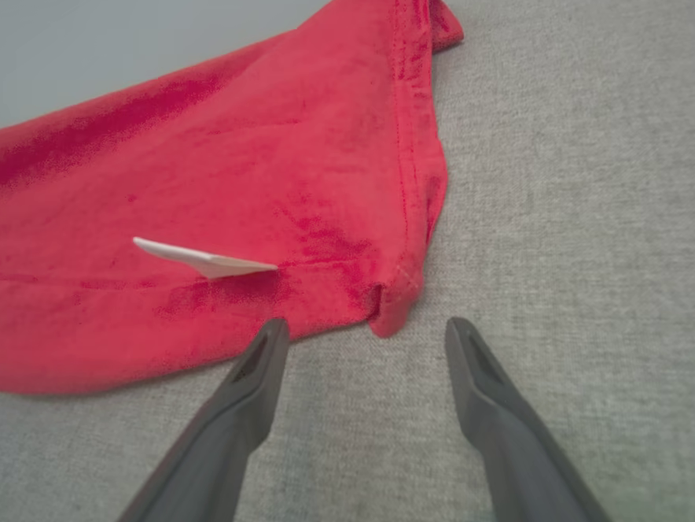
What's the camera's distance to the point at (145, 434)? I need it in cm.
11.9cm
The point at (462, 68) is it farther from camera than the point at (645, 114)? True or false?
true
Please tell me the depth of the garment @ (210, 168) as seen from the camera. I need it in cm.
16.1cm
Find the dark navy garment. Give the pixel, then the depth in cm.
no dark navy garment in this image
